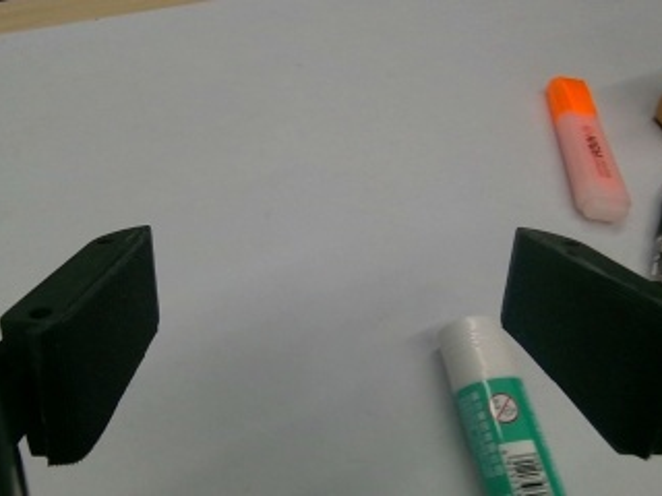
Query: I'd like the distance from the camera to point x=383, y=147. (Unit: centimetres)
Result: 26.7
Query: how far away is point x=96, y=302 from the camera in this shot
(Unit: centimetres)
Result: 7.2
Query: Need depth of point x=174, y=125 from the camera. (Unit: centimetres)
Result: 25.8
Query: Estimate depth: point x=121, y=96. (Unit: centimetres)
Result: 26.8
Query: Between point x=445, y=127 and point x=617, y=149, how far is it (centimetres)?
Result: 10.8
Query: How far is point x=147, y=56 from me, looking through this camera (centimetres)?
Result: 29.5
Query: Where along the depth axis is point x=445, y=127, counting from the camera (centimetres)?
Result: 28.5
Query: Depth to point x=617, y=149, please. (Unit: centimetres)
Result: 29.0
